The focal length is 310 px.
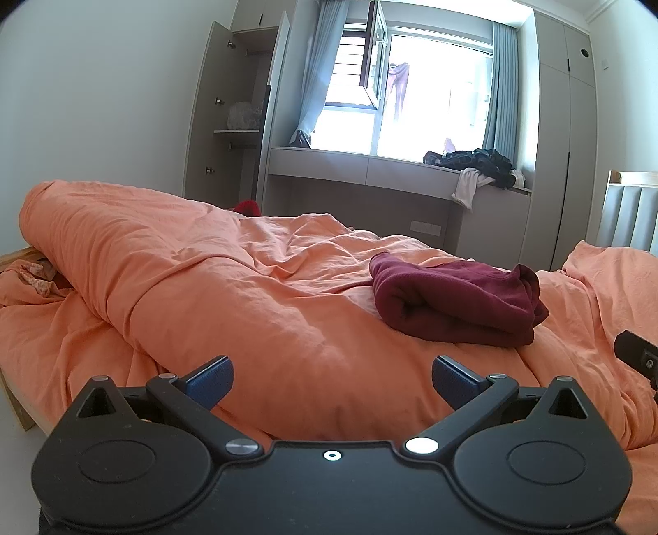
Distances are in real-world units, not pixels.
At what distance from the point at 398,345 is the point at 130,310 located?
32.9cm

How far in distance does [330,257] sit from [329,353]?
0.427m

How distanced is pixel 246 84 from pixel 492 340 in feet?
9.225

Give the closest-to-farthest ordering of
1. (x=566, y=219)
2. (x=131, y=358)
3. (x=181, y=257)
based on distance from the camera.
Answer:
1. (x=131, y=358)
2. (x=181, y=257)
3. (x=566, y=219)

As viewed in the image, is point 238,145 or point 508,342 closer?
point 508,342

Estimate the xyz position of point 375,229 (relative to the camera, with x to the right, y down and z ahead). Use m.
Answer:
(0.348, -0.442, 2.499)

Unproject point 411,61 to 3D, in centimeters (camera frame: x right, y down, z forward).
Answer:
(75.6, -213.2, 231.0)

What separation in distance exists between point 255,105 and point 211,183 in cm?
76.6

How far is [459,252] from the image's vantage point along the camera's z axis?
6.360 feet

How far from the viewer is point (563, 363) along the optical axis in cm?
30.9

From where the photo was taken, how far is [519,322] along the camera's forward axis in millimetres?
289

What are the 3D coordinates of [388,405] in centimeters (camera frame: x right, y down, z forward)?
(4.8, 10.6, 24.9)

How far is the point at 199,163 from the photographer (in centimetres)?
206.4

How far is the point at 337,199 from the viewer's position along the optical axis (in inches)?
96.49

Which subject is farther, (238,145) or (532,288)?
(238,145)

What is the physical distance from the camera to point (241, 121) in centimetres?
214.0

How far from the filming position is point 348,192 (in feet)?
7.933

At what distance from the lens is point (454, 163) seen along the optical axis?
1857 mm

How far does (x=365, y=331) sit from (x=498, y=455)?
10.37 inches

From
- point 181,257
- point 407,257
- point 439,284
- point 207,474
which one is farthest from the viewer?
point 407,257

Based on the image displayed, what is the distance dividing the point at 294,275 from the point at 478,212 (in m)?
1.671

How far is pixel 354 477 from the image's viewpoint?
52 mm

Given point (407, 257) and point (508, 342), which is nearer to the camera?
point (508, 342)
